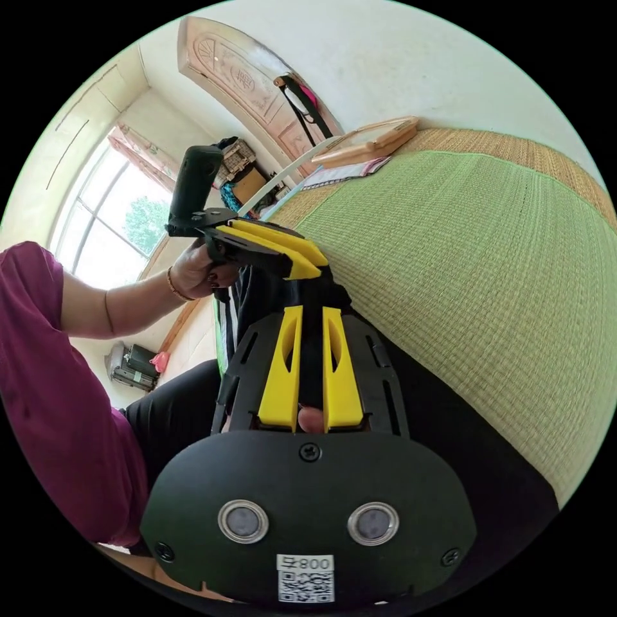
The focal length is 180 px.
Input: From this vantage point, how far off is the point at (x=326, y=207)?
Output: 52.2 cm
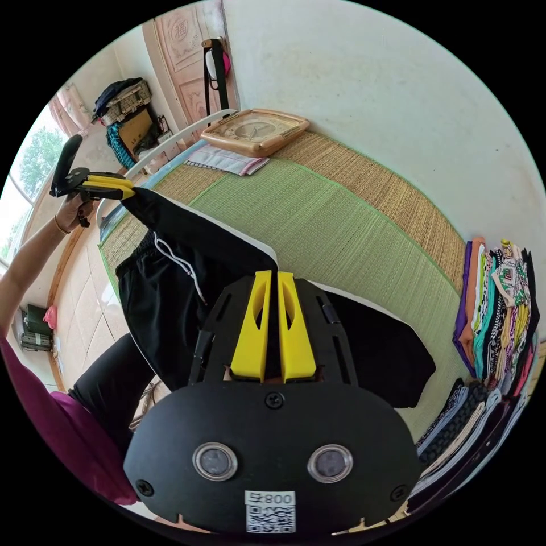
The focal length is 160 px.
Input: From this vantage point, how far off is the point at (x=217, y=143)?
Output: 57.5 cm
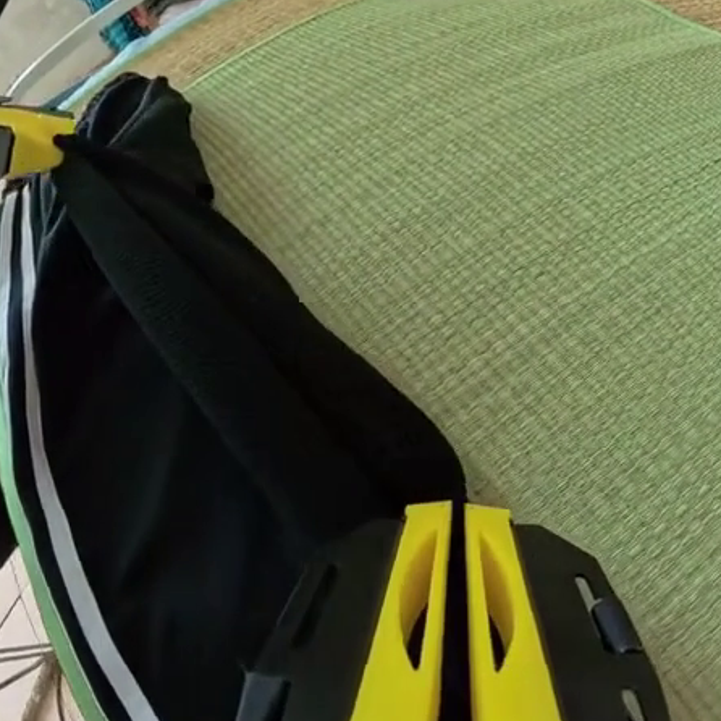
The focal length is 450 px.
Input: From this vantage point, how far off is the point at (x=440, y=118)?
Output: 39.6 cm
